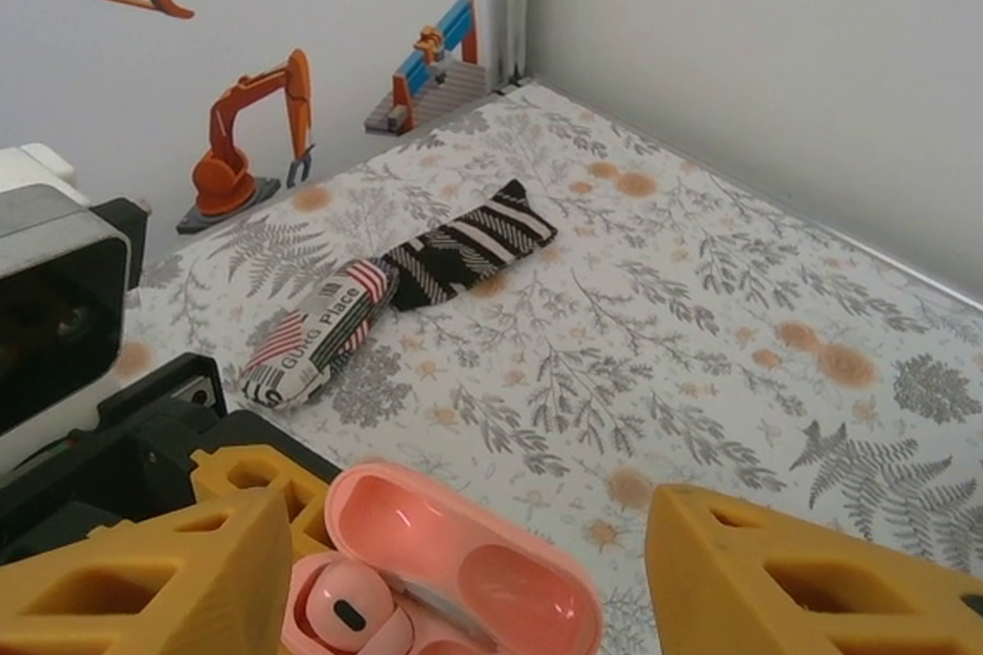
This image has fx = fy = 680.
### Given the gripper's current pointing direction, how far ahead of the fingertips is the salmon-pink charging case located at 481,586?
About 2.2 cm, forward only.

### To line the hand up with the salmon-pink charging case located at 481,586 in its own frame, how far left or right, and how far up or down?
Go 0.3 cm to the right and 4.1 cm down.

